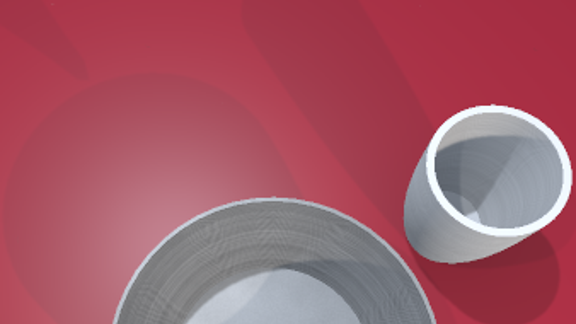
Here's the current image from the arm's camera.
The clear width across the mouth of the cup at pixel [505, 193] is 4.6 centimetres.
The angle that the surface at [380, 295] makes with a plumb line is 15°.
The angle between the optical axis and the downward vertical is 23°.
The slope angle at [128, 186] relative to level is 0°.
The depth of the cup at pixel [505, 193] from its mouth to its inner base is 6.9 centimetres.
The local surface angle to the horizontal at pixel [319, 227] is 78°.
